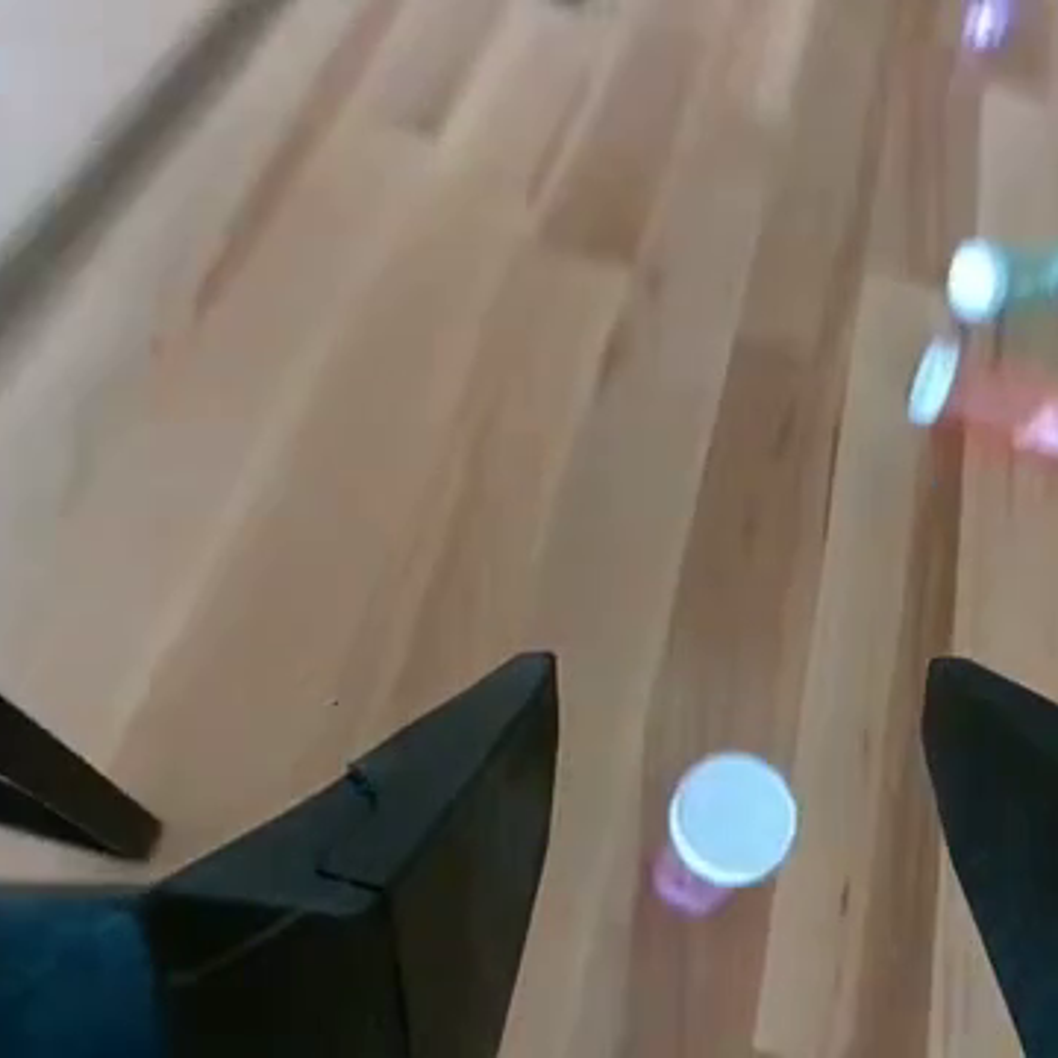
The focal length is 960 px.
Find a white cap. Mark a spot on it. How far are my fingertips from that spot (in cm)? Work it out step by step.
Where the fingertips would meet: at (761, 703), depth ≈ 11.0 cm
White cap: at (736, 806), depth ≈ 20.3 cm
Ahead = object depth − fingertip depth = 20.3 − 11.0 = 9.3 cm
Right of the fingertips ≈ 0.3 cm
Down from the fingertips ≈ 3.8 cm
Straight-line distance = √(ahead² + right² + down²) = √(9.3² + 0.3² + 3.8²) = 10.1 cm
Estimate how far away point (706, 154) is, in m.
0.397
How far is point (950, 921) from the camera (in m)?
0.257
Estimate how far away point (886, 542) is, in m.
0.314
